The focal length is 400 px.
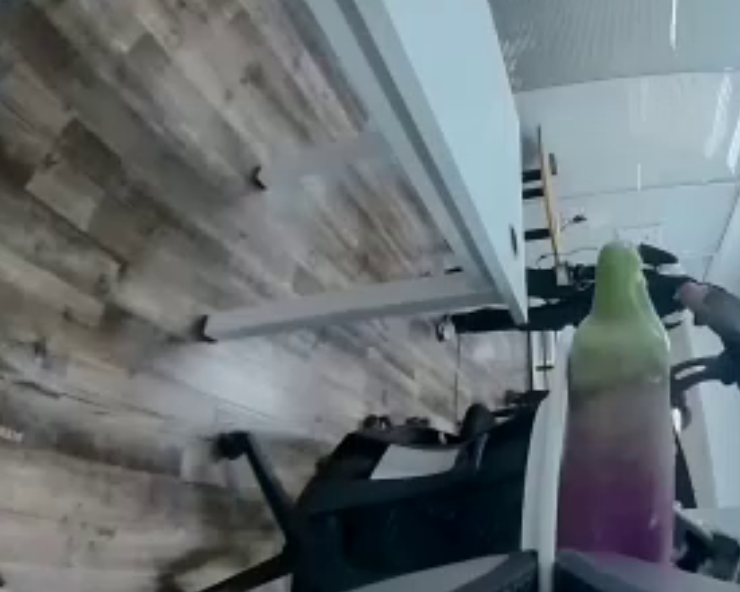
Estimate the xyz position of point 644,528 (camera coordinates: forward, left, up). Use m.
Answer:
(0.089, -0.078, -0.071)

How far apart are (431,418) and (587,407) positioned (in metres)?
2.07

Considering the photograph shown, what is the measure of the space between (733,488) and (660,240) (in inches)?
115.75

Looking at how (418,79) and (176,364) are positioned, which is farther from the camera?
(176,364)

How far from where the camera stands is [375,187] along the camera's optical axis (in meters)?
1.91

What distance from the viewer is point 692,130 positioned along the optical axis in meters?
2.23

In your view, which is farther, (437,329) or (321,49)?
(437,329)

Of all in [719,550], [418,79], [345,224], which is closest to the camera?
[719,550]

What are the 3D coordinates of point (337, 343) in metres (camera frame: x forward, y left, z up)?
(1.520, 0.118, -0.167)

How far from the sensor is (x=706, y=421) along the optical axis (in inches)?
126.07

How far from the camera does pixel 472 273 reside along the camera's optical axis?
2.127ft

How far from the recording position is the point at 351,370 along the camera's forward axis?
1559 millimetres

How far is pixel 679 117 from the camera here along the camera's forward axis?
2198 mm

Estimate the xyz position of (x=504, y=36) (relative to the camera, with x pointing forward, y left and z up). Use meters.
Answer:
(2.190, -0.676, 1.584)

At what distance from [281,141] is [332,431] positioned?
96.5 cm

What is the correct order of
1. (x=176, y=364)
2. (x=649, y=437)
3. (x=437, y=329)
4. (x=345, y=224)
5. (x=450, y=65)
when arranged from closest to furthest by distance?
(x=649, y=437) < (x=450, y=65) < (x=176, y=364) < (x=345, y=224) < (x=437, y=329)

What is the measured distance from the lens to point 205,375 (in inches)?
40.28

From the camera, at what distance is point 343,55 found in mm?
377

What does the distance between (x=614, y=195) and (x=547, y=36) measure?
1513mm

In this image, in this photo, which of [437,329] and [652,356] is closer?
[652,356]

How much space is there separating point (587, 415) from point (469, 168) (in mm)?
432

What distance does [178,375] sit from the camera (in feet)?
3.15

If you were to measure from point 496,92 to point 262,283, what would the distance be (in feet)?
2.69
